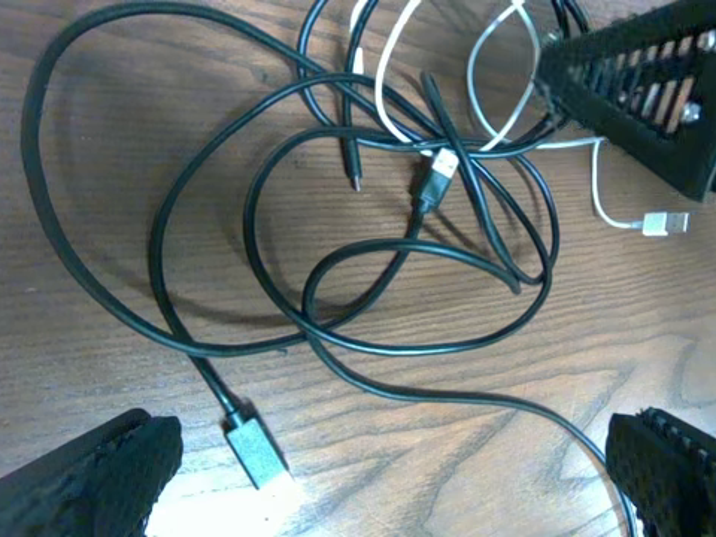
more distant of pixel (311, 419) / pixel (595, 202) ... pixel (595, 202)
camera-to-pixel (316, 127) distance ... 239 mm
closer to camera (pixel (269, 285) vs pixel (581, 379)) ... pixel (269, 285)
